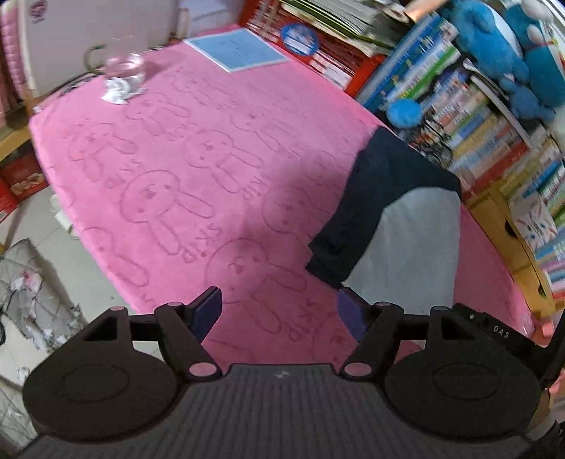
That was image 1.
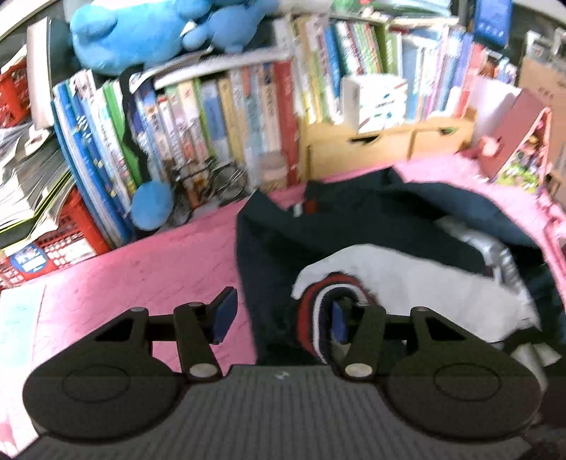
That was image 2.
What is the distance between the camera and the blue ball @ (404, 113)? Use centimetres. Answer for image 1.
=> ~41.5 cm.
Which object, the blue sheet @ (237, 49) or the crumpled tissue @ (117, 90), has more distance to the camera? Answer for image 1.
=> The blue sheet.
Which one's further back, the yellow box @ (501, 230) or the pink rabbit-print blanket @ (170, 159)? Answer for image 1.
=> The yellow box.
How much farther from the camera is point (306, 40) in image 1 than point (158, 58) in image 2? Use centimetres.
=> 14.8 cm.
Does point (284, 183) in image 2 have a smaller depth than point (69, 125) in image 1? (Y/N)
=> N.
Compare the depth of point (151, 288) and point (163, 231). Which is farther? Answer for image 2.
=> Point (163, 231).
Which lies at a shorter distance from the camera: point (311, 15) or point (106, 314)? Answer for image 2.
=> Point (106, 314).
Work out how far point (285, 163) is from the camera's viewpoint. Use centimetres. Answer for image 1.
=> ~29.2 cm.
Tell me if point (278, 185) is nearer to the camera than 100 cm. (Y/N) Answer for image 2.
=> Y.
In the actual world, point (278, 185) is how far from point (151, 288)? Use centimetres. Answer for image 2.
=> ~25.9 cm.
